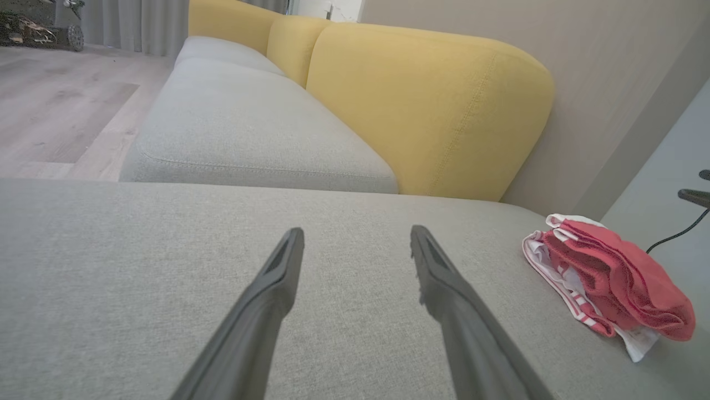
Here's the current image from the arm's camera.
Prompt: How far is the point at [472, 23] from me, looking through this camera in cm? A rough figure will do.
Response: I'd estimate 91 centimeters.

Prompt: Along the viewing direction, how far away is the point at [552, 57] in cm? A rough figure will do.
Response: The depth is 69 centimeters.

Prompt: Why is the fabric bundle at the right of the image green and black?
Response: It is actually red and white.

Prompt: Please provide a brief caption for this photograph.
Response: Robot gripper above a sofa

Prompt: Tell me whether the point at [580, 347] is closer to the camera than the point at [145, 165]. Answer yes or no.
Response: Yes

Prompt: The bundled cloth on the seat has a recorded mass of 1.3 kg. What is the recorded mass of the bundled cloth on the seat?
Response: The recorded mass of the bundled cloth is 1.3 kg.

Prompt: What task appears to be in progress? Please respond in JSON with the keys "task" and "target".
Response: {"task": "possibly picking up or tidying fabric on a sofa", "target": "bundled fabric item"}

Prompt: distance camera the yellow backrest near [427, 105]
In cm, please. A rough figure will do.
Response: 65 centimeters, roughly.

